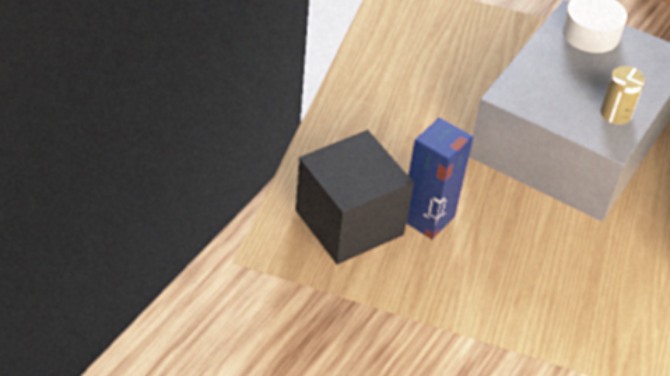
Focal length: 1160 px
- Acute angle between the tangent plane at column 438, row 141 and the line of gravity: 89 degrees
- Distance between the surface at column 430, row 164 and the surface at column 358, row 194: 0.05m
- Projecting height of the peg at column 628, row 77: 0.03m
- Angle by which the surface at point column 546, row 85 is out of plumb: 90 degrees
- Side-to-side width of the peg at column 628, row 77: 0.02m
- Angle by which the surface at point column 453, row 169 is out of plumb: 1 degree
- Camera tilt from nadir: 42 degrees
